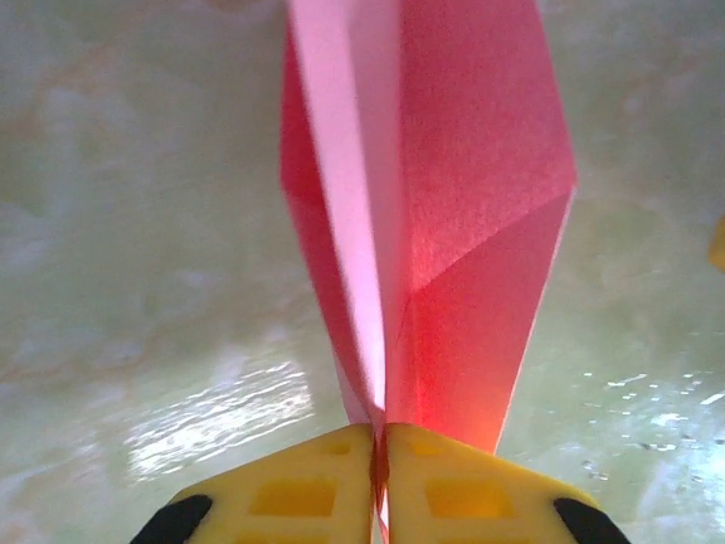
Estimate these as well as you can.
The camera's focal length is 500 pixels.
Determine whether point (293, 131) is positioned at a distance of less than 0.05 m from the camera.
No
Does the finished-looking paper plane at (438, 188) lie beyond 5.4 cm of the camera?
Yes
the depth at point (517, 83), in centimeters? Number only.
13.5
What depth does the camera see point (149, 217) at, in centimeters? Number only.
11.6
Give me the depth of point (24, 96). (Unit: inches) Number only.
4.1
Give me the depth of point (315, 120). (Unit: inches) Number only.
4.7
